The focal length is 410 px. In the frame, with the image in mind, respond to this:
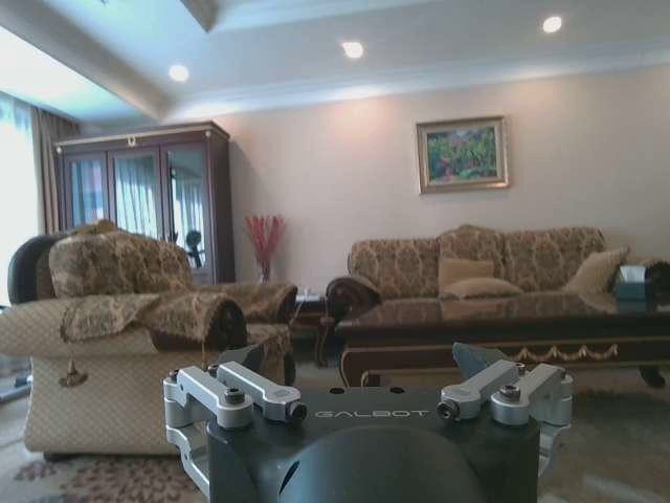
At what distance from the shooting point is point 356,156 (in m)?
3.991

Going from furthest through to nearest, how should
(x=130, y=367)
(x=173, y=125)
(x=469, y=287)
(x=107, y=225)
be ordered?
(x=173, y=125) > (x=469, y=287) > (x=107, y=225) > (x=130, y=367)

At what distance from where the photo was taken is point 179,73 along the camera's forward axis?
3737 mm

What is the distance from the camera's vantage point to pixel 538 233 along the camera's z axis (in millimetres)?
3477

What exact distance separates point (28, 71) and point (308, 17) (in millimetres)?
2185

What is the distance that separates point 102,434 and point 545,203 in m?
3.732

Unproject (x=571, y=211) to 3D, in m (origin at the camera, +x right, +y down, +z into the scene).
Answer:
(2.123, -0.416, 3.700)

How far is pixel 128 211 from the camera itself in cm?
388.6

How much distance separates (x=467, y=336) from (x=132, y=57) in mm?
3464

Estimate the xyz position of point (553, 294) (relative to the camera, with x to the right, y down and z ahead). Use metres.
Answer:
(1.260, 0.219, 2.379)

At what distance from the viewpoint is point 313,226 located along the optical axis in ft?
13.206

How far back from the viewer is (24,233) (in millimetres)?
3719

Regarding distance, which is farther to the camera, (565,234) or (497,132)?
(497,132)

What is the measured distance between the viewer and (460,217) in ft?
12.602

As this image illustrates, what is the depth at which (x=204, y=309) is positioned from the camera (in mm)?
1521

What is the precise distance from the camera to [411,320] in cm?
175.1

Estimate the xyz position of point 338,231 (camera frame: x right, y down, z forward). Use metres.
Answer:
(0.025, -0.252, 3.992)

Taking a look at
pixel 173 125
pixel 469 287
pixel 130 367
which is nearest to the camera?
pixel 130 367

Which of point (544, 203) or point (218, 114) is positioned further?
point (218, 114)

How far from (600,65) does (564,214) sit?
1.385 metres

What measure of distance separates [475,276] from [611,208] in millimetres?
1475

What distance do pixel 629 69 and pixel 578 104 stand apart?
1.709ft

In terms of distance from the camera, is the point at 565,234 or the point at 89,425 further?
the point at 565,234
